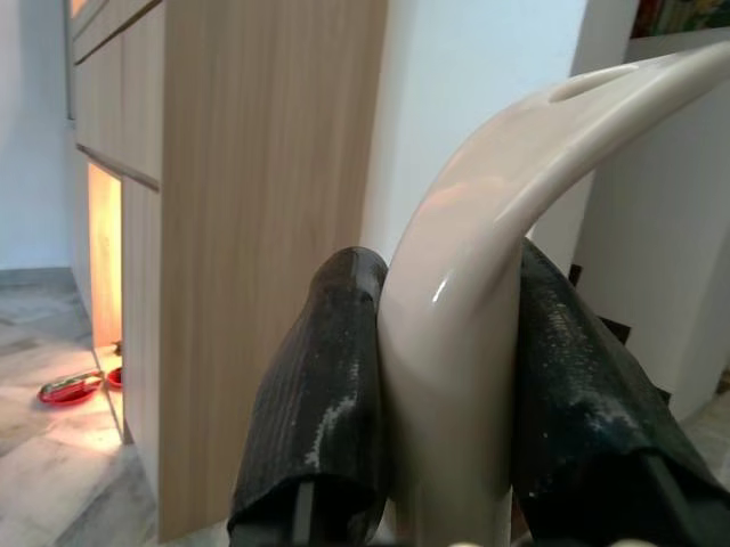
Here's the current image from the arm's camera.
Input: Which would the camera see as farther away: the point at column 94, row 517 or the point at column 234, row 82?
Output: the point at column 94, row 517
Input: At which pixel can you see the dustpan handle, and how far away, in mm?
Output: column 479, row 262, 56mm
